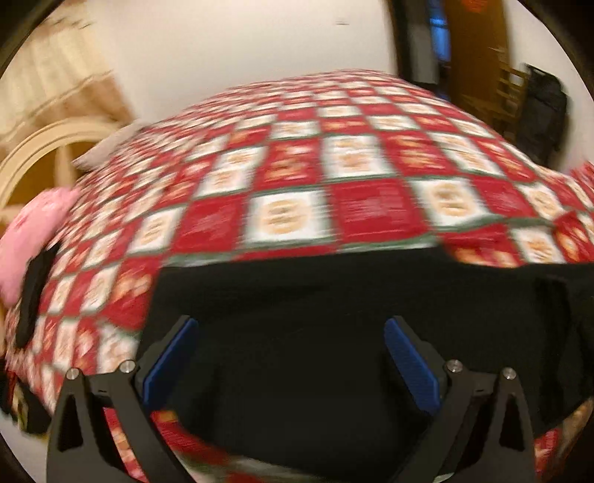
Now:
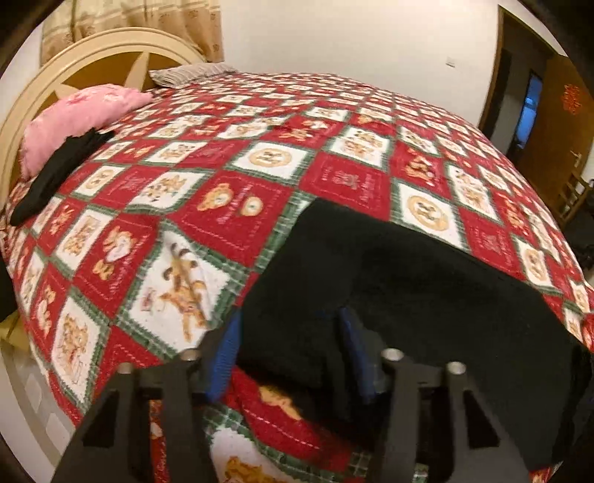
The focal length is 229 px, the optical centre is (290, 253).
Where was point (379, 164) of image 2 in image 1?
[240, 185]
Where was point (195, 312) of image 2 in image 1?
hidden
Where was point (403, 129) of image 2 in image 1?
[277, 125]
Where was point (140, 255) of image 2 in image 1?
[95, 346]
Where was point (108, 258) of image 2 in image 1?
[80, 355]
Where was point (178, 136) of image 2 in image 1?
[101, 231]
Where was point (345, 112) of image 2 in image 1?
[225, 137]
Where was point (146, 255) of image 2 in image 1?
[97, 345]
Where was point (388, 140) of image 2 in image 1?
[261, 147]
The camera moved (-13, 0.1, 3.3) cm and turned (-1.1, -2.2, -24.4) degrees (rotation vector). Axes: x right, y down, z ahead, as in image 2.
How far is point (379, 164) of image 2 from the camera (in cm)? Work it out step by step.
Match in image 1: (240, 185)
Lens distortion: too large to triangulate
Depth by eye ≈ 27.5 cm
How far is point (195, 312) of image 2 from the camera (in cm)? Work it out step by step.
Match in image 1: hidden, so can't triangulate
Depth by eye ≈ 13.5 cm
